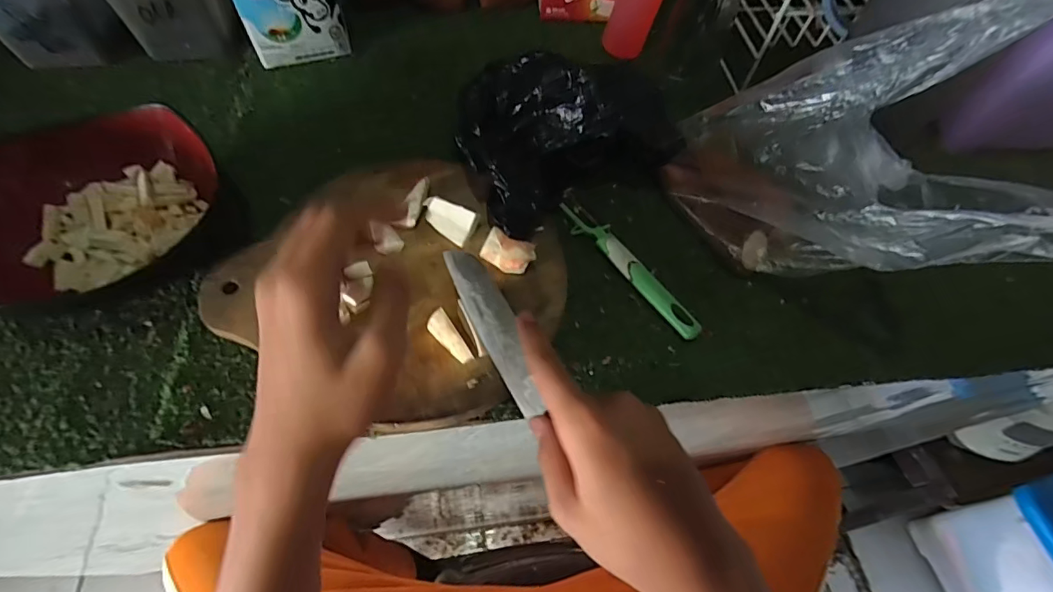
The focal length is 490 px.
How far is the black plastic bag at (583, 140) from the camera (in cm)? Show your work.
Endpoints: (481, 195), (660, 94)
Actual size ≈ 17.9 cm
Size in pixels = sqrt((660 - 481)^2 + (195 - 94)^2) = 206 px
Distance = focal length * actual size / size in pixels = 490 * 17.9 / 206 = 42.6 cm
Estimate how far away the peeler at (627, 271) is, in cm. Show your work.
Endpoints: (562, 202), (700, 333)
Actual size ≈ 16.3 cm
Size in pixels = sqrt((700 - 562)^2 + (333 - 202)^2) = 190 px
Distance = focal length * actual size / size in pixels = 490 * 16.3 / 190 = 42.0 cm
